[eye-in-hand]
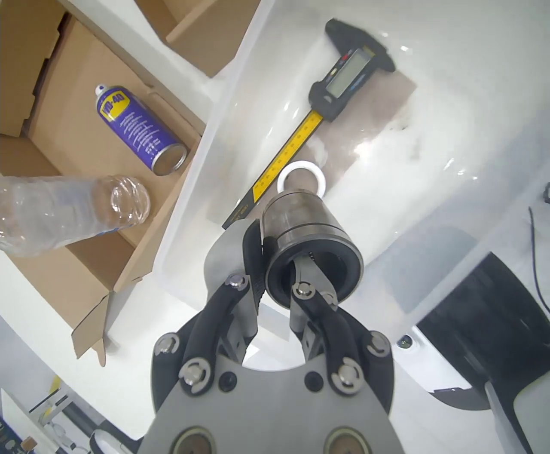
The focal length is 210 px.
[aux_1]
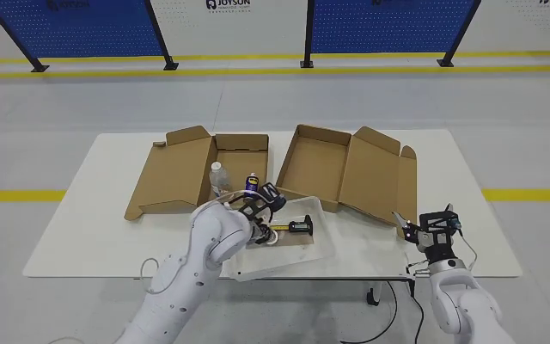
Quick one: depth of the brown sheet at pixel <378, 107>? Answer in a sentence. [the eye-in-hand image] The brown sheet at pixel <378, 107> sits about 0.189 m away.
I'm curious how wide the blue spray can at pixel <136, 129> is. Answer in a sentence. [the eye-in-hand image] My estimate is 0.043 m.
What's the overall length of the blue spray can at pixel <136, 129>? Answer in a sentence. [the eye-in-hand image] That's around 0.119 m.
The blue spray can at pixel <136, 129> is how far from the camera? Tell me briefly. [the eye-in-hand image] Maybe 0.199 m.
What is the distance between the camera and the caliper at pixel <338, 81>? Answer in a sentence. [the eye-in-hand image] The caliper at pixel <338, 81> sits about 0.175 m away.
